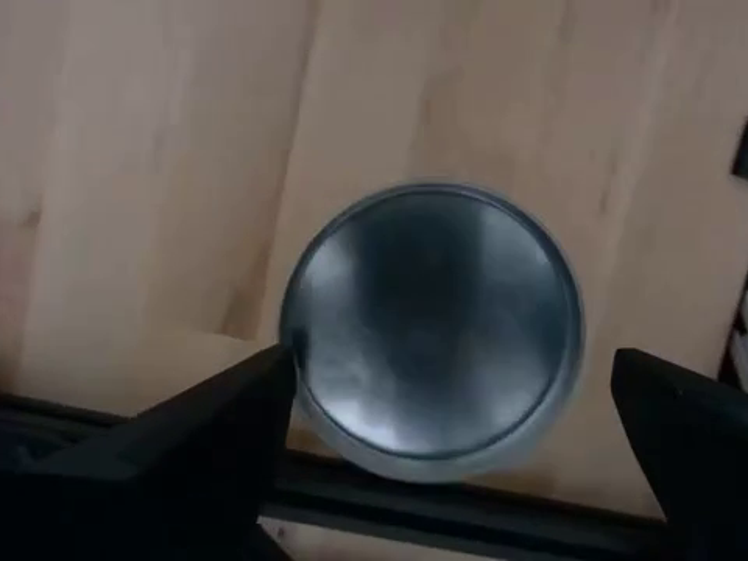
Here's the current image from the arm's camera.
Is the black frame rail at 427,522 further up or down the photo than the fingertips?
down
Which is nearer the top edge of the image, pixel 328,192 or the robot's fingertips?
pixel 328,192
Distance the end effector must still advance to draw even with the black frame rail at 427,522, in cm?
6.4 centimeters
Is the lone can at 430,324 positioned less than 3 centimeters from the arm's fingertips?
yes
